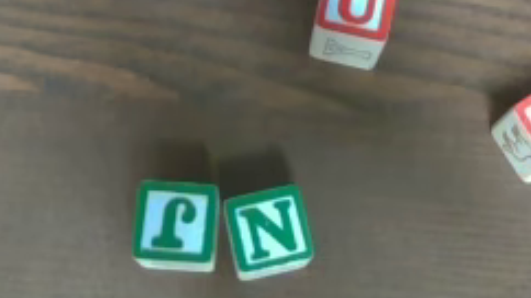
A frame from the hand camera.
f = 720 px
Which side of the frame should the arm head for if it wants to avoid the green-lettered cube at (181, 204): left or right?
Right.
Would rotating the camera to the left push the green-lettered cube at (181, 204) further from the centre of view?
No.
